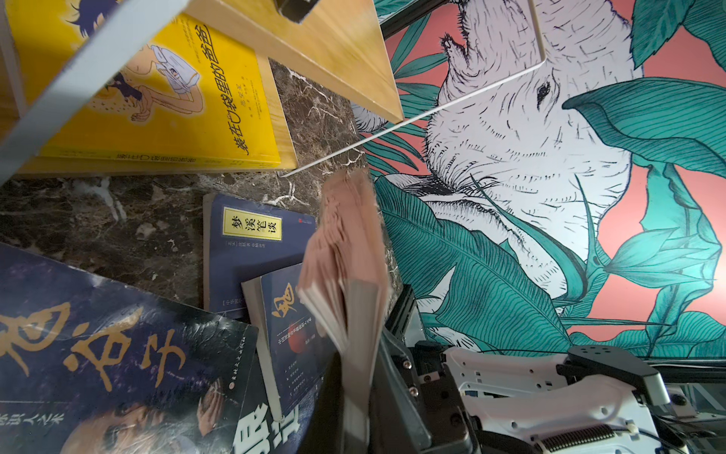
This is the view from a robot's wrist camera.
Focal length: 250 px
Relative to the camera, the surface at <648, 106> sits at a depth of 0.567 meters.
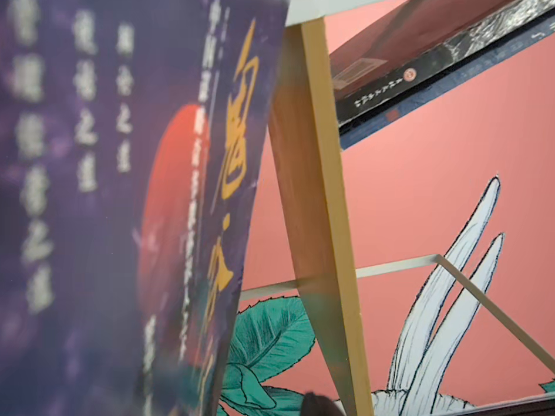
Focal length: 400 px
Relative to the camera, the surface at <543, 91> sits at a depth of 0.653 meters.
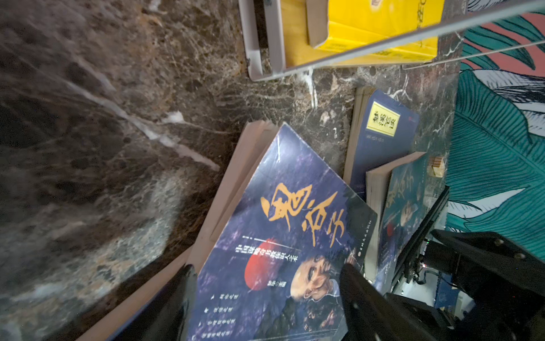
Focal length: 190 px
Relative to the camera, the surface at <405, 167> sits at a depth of 0.294 meters.
